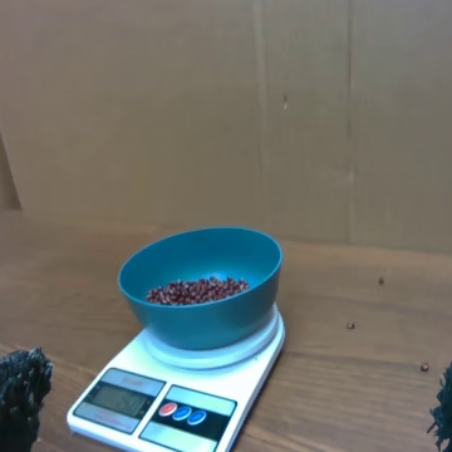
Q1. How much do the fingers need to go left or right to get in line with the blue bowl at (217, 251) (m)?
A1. 0.041 metres to the left.

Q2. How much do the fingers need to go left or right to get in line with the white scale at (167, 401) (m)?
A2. 0.074 metres to the left.

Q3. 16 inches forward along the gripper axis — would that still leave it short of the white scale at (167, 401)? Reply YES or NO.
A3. NO.

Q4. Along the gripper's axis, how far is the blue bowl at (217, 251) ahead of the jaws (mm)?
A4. 368 millimetres.

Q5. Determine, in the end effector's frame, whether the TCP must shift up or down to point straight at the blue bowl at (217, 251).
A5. Down.

